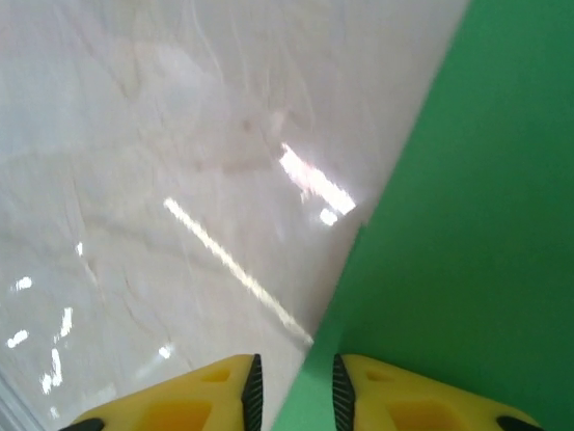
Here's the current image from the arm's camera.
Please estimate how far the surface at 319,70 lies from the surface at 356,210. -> About 2.7 centimetres
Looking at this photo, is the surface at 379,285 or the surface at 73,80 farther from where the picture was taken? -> The surface at 73,80
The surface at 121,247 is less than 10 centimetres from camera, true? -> No
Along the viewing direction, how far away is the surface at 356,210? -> About 8.0 centimetres
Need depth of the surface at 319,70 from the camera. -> About 7.5 centimetres
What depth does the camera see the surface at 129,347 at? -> About 14.8 centimetres
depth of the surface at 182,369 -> About 13.4 centimetres
